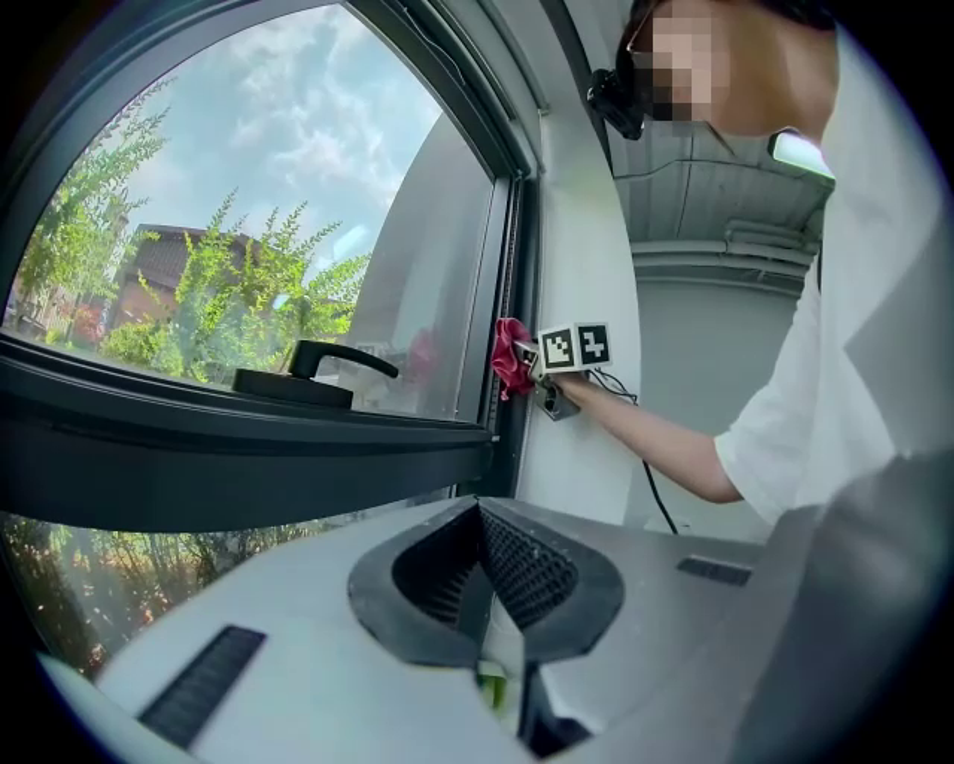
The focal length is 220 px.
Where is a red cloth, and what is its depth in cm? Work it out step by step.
Location: (504, 364)
Edges: (509, 318), (513, 391)
Size in the image = √((513 - 509)² + (391 - 318)²) = 73 px
True size ≈ 14.3 cm
Depth = focal length · true size / size in the image = 220 · 14.3 / 73 = 43.1 cm
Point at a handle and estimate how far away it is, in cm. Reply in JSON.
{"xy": [309, 351], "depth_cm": 18.7}
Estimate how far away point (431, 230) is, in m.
0.42
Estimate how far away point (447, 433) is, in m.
0.32
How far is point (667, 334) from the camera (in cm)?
149.3
